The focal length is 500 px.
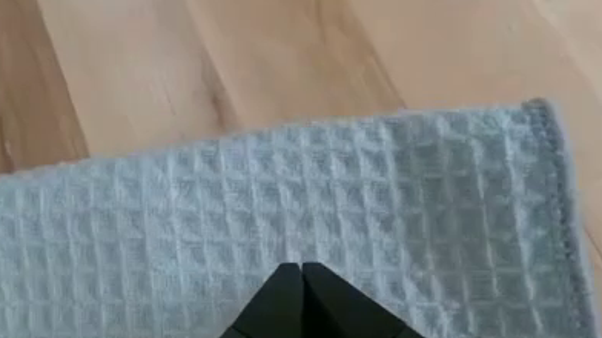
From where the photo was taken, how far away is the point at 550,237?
0.120m

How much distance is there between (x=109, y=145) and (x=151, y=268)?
4.1 cm

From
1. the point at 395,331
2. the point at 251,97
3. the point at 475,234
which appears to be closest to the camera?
the point at 395,331

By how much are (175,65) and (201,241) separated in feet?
0.186

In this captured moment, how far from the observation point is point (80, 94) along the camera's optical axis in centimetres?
14.7

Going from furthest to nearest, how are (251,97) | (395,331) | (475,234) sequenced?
(251,97) → (475,234) → (395,331)

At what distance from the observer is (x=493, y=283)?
0.390ft

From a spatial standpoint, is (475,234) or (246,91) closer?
(475,234)

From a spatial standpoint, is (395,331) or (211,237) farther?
(211,237)

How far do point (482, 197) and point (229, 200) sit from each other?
6.1 centimetres

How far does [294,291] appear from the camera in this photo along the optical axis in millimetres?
88

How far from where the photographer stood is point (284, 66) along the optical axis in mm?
148

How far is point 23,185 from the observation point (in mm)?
130

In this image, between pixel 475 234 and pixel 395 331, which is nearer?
pixel 395 331

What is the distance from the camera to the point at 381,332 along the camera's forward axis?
7.2cm

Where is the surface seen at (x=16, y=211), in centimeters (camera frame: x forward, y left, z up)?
(12.8, 7.7, -1.1)

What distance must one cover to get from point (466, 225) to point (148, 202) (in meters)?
0.079

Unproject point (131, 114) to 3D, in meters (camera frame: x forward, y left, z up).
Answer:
(0.145, 0.050, 0.016)

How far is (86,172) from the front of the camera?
0.130 metres

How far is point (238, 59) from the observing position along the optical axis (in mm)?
149

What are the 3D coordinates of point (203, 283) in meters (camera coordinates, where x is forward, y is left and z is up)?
(0.123, 0.025, -0.029)

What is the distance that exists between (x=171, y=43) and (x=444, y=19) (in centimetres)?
8.1
